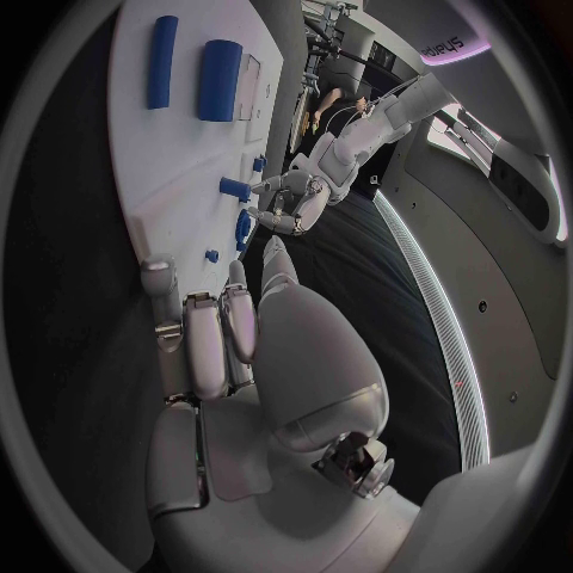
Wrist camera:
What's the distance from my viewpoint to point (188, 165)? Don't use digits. five inches
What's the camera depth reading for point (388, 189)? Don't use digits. one hundred eleven inches
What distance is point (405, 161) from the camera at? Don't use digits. eighty-eight inches
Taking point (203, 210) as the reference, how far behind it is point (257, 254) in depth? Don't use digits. twenty-eight inches
